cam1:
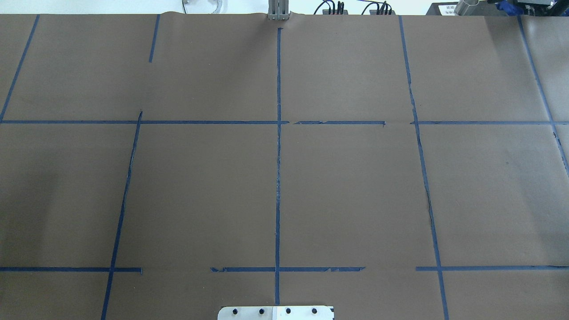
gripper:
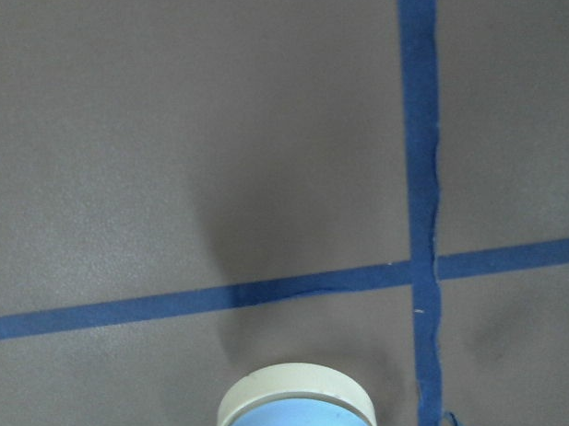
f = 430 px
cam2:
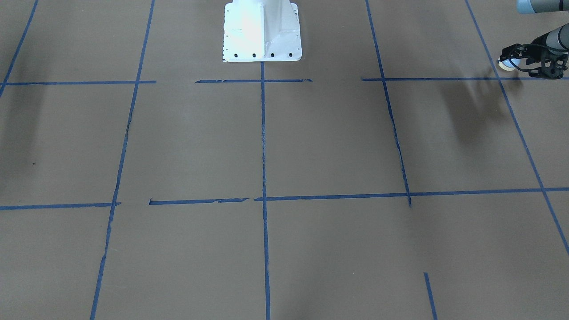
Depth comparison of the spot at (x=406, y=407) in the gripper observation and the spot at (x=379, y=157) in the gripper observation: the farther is the spot at (x=406, y=407) in the gripper observation.
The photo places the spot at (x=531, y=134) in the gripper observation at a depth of 13.6 centimetres.
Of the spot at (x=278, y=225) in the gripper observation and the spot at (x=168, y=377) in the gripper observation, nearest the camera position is the spot at (x=278, y=225) in the gripper observation.
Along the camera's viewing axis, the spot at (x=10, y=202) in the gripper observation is 14.3 centimetres out.
